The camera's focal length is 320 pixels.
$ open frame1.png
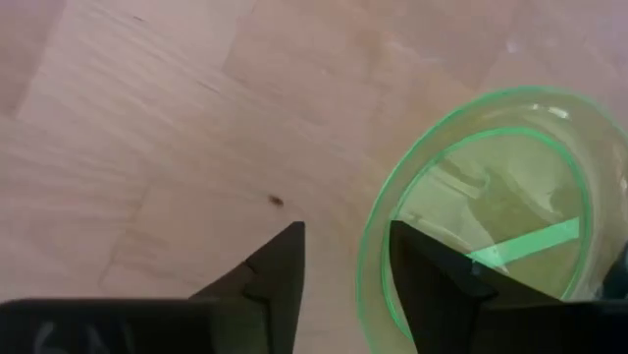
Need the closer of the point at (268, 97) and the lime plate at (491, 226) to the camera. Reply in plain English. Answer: Pretty sure it's the point at (268, 97).
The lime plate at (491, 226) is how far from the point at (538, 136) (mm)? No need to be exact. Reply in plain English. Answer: approx 53 millimetres
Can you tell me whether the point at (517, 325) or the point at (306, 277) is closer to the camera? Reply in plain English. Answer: Pretty sure it's the point at (517, 325).
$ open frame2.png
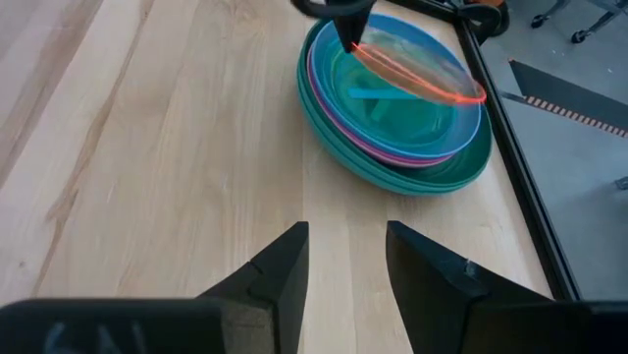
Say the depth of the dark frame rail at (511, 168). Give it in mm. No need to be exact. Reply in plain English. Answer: 439 millimetres from the camera.
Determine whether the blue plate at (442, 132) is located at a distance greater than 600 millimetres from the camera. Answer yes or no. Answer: no
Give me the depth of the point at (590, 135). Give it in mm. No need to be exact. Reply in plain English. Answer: 2352 millimetres or so.
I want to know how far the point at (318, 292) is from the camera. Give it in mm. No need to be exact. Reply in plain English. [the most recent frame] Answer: The depth is 282 millimetres.
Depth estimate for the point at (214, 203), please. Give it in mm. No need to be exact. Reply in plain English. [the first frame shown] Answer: 137 millimetres from the camera.
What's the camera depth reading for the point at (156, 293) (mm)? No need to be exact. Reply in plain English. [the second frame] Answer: The camera is 240 millimetres from the point at (156, 293).
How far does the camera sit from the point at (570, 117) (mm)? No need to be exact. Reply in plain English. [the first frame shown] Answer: The point at (570, 117) sits about 170 millimetres away.
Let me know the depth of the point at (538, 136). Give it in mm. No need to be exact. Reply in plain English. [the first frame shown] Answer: The camera is 167 millimetres from the point at (538, 136).
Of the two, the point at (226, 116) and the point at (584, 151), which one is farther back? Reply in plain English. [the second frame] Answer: The point at (584, 151) is further.
